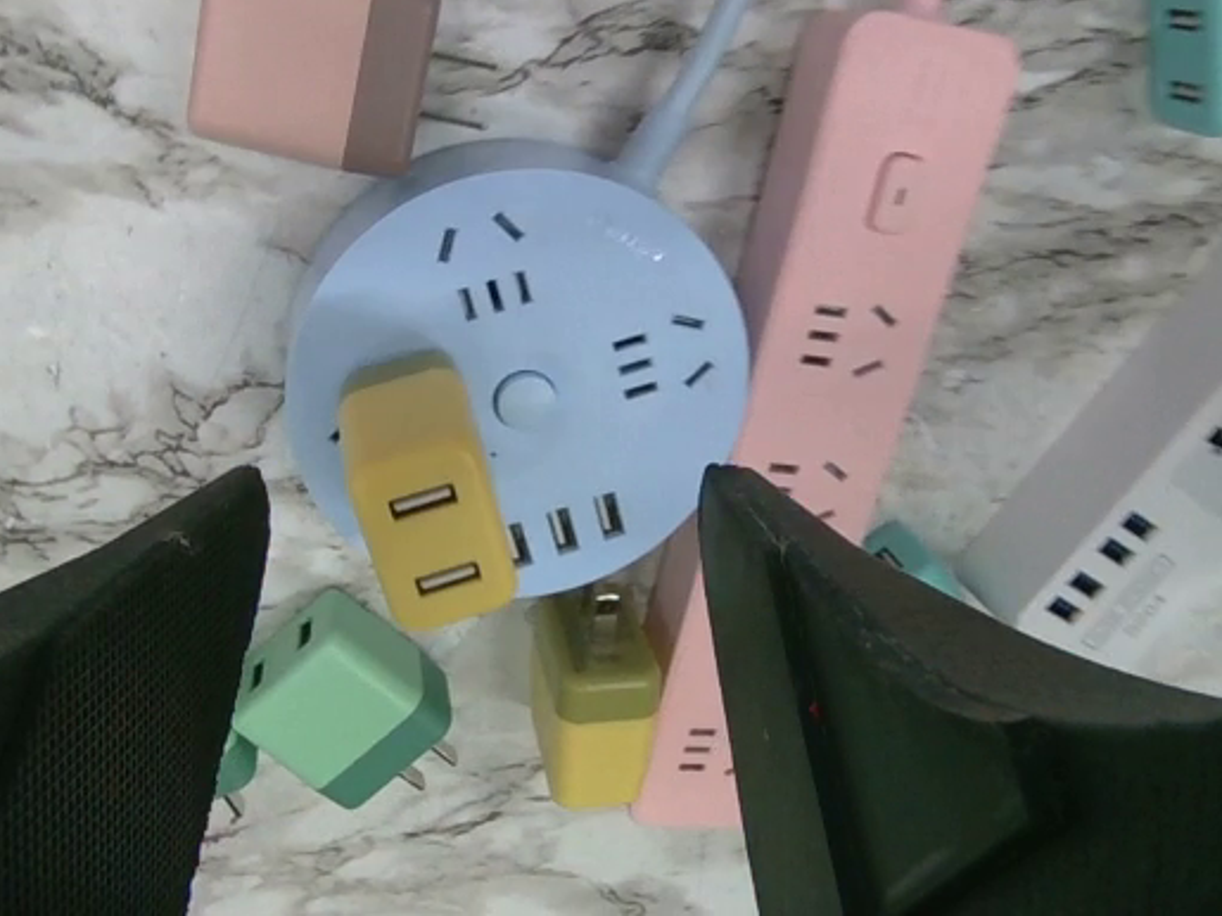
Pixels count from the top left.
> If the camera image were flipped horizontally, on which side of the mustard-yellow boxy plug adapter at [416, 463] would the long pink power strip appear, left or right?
left
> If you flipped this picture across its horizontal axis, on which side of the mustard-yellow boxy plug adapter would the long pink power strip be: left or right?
right
